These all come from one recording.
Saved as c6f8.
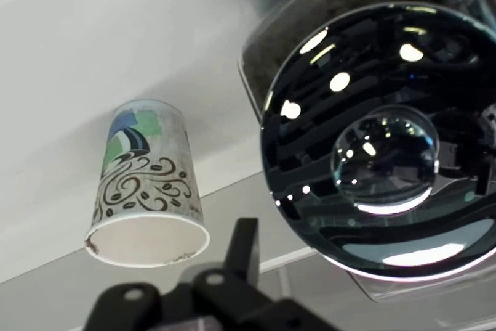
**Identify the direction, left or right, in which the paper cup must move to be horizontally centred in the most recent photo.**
right

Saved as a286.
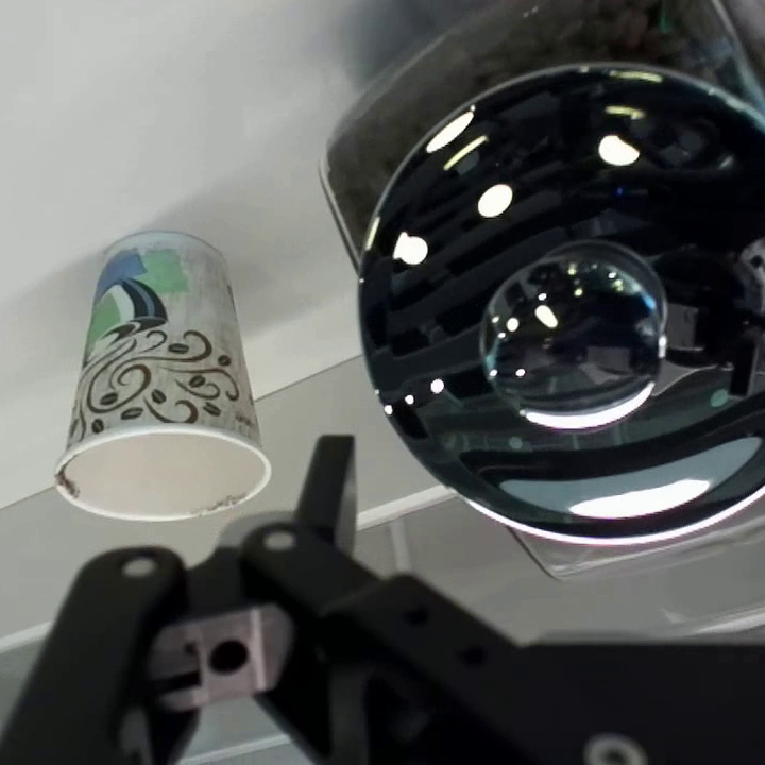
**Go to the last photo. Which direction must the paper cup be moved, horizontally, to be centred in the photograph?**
right

